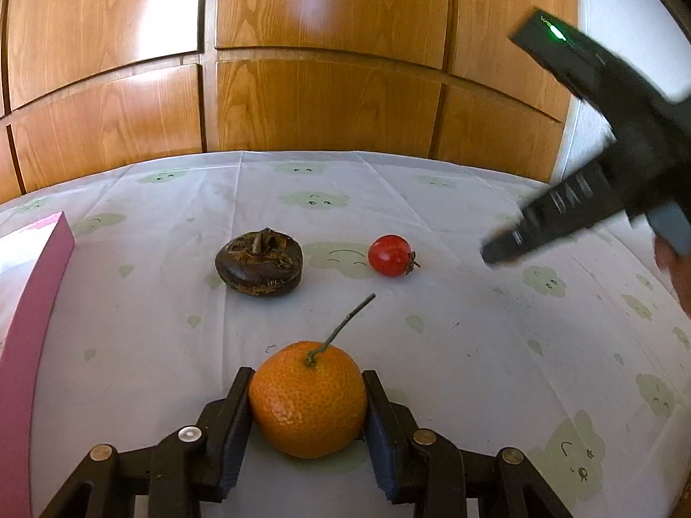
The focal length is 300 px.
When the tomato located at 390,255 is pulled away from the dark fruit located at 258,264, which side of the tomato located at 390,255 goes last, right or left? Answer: left
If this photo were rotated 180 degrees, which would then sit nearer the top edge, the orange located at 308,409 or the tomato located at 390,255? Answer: the orange
